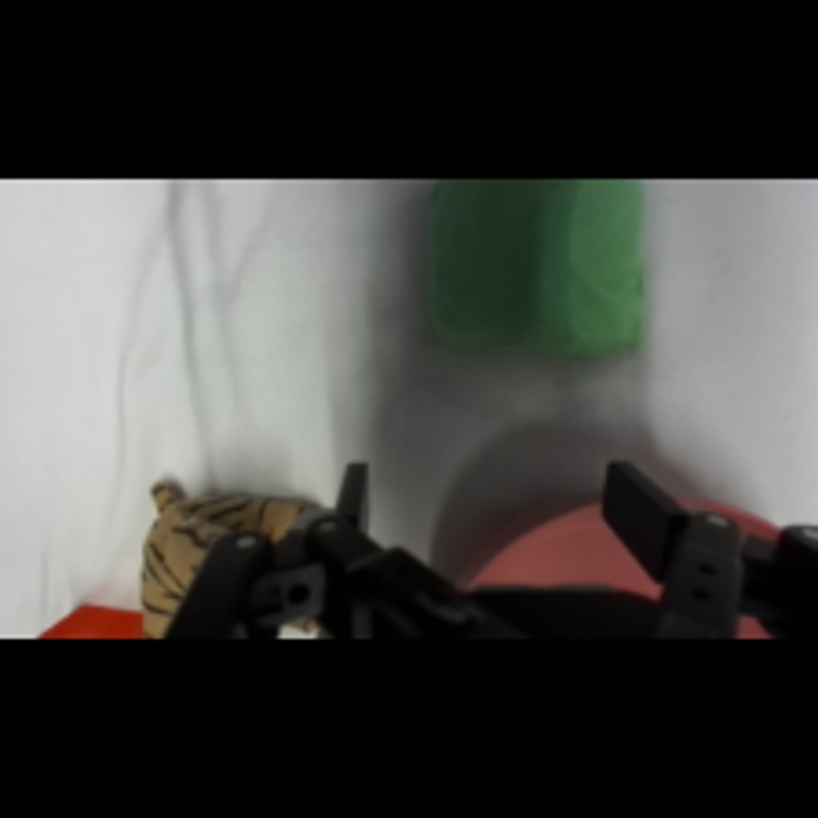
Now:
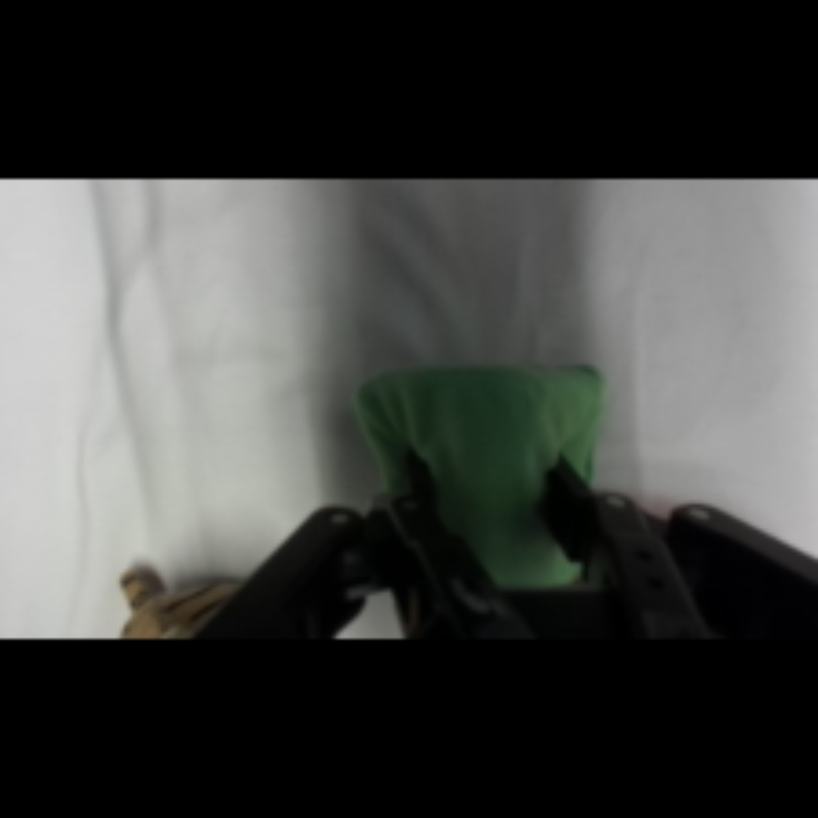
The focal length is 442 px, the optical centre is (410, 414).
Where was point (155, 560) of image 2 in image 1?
[181, 475]
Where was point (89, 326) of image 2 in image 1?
[133, 263]
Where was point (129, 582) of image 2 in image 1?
[158, 491]
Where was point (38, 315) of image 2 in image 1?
[91, 252]
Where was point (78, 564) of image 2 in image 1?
[116, 473]
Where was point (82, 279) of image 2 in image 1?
[129, 221]
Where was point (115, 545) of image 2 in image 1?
[147, 459]
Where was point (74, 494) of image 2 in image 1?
[115, 412]
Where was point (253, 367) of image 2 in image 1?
[273, 304]
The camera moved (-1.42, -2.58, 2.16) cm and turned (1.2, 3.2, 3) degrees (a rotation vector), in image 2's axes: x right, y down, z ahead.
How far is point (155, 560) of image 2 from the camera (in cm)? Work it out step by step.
In image 1: (181, 475)
Lens distortion: small
Corrected for the turn = (181, 475) rotated by (-1.2, -3.2, -3) degrees = (152, 500)
Disparity in y = 500 − 560 = -60 px
Pixels from centre = 500 − 414 = 86 px
Depth = (focal length × move down − pixels from centre × move ahead) / disparity = (442 × (-2.58) − 86 × 2.16) / (-60) = (-1140.36 − 185.76) / (-60) = -1326.12 / (-60) = 22.1 cm
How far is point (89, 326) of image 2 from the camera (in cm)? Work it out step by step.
In image 1: (133, 263)
Lens distortion: small
Corrected for the turn = (133, 263) rotated by (-1.2, -3.2, -3) degrees = (92, 283)
Disparity in y = 283 − 326 = -43 px
Pixels from centre = 283 − 414 = -131 px
Depth = (focal length × move down − pixels from centre × move ahead) / disparity = (442 × (-2.58) − (-131) × 2.16) / (-43) = (-1140.36 − (-282.96)) / (-43) = -857.4 / (-43) = 19.9 cm
